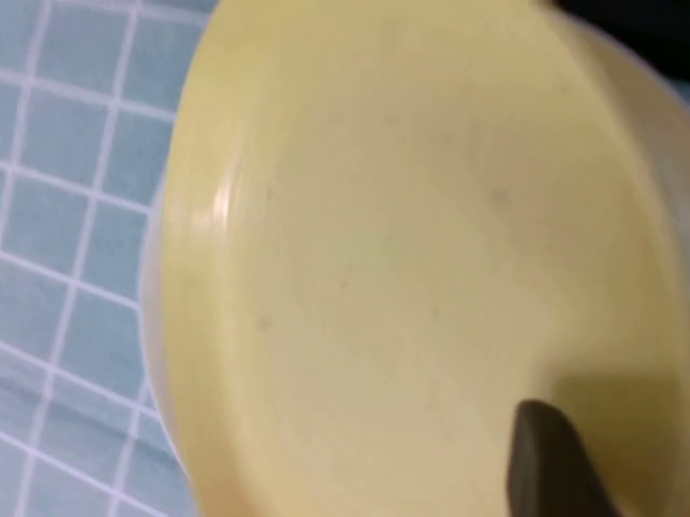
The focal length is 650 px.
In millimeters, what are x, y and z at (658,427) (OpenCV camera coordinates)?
(53, 27, 108)

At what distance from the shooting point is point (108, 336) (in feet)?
0.974

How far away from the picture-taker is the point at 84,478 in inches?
12.03

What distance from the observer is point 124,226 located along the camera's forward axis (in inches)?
11.44

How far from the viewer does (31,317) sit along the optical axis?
313 mm

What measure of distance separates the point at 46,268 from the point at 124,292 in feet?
0.148

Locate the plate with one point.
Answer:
(411, 247)

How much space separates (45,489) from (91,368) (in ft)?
0.219

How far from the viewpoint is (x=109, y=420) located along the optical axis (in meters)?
0.299

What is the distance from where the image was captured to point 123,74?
28.7 centimetres

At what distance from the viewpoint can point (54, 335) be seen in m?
0.308

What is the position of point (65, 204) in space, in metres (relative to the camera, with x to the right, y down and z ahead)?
(-0.125, -0.028, 0.302)

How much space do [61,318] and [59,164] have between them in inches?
2.82

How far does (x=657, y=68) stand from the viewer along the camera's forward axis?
20.5 cm

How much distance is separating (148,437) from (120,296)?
0.211ft
